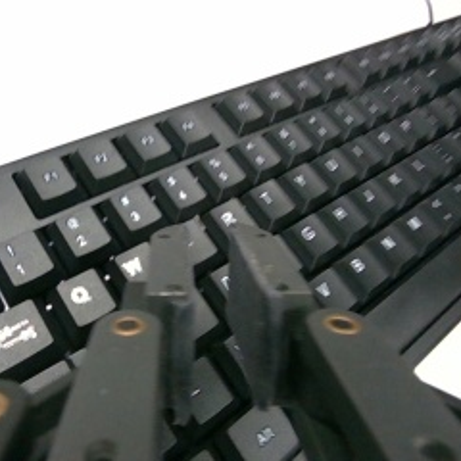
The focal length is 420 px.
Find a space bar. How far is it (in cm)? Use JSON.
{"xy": [402, 315], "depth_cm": 14.3}
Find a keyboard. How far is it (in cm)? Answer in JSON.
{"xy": [394, 154], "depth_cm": 18.3}
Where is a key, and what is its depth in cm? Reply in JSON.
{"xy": [6, 348], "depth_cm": 10.7}
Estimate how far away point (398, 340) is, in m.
0.137
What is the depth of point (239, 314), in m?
0.093
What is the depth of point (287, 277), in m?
0.079
